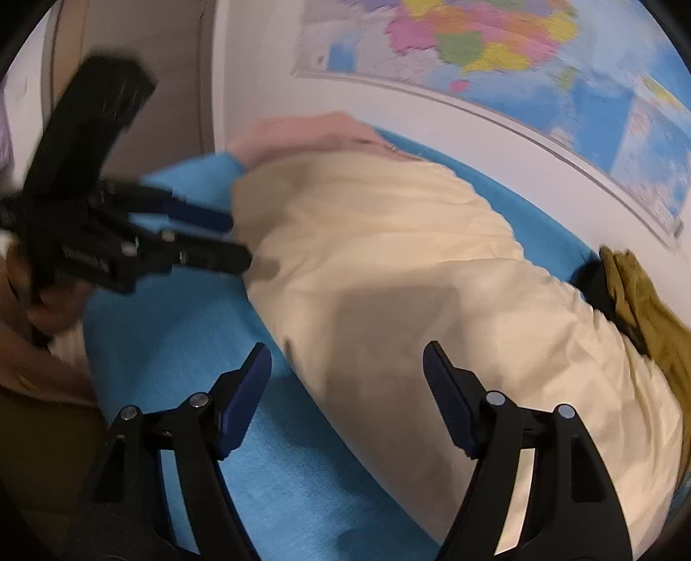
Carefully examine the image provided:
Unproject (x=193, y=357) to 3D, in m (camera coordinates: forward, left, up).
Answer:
(0.182, 0.122, -0.063)

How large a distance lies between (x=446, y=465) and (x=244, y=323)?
7.19 inches

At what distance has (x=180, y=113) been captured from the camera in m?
0.94

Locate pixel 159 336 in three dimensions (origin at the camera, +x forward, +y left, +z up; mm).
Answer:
(188, 165, -51)

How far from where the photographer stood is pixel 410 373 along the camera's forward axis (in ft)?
0.41

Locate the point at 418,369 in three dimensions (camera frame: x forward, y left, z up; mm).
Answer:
(125, -36, -46)

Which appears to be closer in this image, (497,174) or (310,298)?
(310,298)

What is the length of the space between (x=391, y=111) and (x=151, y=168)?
126.7 centimetres

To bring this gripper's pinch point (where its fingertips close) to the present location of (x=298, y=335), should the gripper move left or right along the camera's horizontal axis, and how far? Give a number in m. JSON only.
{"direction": "left", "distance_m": 0.029}

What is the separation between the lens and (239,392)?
0.08 meters

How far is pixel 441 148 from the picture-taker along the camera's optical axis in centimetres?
38.7

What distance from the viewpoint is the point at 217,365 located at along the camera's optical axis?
0.18 metres

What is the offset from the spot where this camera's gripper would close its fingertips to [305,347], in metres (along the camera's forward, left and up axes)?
(0.018, 0.025, -0.003)

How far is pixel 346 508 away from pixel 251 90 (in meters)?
1.18

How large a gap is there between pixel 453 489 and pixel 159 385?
0.696 feet

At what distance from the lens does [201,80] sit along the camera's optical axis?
2.924ft

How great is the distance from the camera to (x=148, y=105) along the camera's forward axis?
768 mm

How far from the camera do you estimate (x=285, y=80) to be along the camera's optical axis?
2.068 feet

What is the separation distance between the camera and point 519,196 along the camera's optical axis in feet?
1.04

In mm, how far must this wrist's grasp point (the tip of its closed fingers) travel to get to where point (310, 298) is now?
51

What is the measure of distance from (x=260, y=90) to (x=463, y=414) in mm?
1055

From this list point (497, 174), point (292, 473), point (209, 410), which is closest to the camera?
point (209, 410)

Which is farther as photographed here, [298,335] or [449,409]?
[298,335]

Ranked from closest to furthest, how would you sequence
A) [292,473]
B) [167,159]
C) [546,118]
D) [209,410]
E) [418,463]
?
[209,410] → [418,463] → [292,473] → [546,118] → [167,159]

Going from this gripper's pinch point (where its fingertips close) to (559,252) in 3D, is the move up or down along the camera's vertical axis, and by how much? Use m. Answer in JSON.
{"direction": "up", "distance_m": 0.072}

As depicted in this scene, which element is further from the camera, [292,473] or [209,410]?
[292,473]

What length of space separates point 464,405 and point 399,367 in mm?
59
